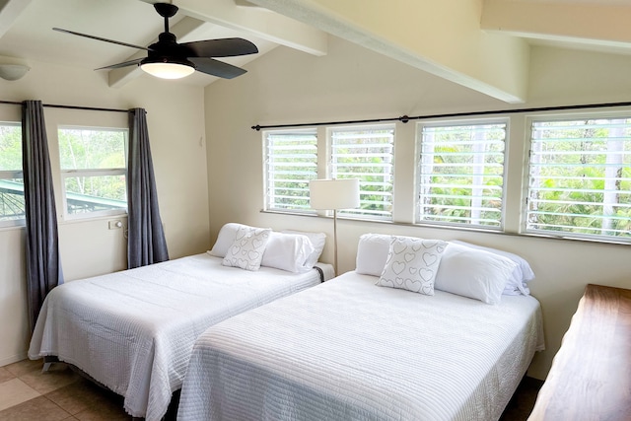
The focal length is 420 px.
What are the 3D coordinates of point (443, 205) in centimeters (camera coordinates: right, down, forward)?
(103, -4, 342)

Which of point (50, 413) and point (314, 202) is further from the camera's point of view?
point (314, 202)

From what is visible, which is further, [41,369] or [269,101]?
[269,101]

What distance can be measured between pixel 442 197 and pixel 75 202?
321 cm

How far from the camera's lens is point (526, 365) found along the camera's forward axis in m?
2.63

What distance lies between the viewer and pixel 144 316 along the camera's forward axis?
2.67 m

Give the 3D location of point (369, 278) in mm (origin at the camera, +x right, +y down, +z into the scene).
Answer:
(416, 526, 3283)

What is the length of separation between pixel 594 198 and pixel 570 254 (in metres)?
0.40

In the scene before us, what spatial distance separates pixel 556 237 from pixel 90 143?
3937 millimetres

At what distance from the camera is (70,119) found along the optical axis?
367cm

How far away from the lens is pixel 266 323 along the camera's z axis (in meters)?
2.43

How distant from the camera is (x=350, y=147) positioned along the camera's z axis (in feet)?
12.6

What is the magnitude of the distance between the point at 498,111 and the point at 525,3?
1.10m

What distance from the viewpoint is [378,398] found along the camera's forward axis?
1716mm

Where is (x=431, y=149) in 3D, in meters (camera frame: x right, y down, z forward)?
(0.94, -0.49, 3.43)

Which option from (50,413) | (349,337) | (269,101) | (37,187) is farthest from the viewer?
(269,101)

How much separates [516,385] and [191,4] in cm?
295

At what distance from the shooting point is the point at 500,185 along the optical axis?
3.14 meters

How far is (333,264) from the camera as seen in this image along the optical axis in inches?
156

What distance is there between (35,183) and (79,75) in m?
1.03

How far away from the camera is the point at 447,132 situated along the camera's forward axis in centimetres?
334

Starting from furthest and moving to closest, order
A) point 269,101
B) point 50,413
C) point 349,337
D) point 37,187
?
point 269,101 → point 37,187 → point 50,413 → point 349,337

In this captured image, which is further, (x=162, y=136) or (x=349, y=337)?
(x=162, y=136)
